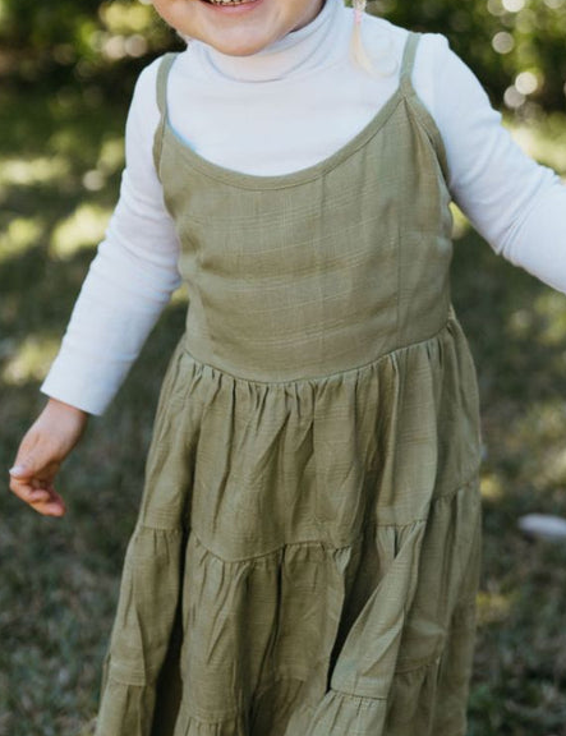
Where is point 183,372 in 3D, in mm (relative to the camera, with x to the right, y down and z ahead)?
(-129, 6, 1840)

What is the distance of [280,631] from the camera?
1.83 meters

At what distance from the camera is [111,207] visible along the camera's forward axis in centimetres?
589

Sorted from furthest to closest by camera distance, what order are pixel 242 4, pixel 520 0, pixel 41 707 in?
pixel 520 0 > pixel 41 707 > pixel 242 4

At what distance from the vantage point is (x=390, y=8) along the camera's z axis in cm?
859

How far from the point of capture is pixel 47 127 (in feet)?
25.9

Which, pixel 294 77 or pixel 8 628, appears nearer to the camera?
pixel 294 77

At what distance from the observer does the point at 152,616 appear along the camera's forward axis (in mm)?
1854

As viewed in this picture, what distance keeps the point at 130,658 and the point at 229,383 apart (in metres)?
0.39

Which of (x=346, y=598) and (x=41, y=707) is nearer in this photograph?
(x=346, y=598)

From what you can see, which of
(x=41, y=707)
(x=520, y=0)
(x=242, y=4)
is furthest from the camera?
(x=520, y=0)

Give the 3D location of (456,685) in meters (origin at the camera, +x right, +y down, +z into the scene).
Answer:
(0.24, 0.44, 1.97)

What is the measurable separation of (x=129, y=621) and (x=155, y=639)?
0.04 meters

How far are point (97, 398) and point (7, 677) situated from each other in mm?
931

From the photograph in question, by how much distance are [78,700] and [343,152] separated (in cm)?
133

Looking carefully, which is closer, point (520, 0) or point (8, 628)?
point (8, 628)

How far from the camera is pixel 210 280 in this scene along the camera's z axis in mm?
1760

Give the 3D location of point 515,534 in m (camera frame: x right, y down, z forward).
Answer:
(0.53, 0.38, 3.20)

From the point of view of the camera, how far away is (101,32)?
924cm

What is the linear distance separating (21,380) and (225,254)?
2.43 m

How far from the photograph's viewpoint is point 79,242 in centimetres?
538

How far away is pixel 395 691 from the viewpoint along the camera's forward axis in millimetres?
1787

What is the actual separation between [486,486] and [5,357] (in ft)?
5.13
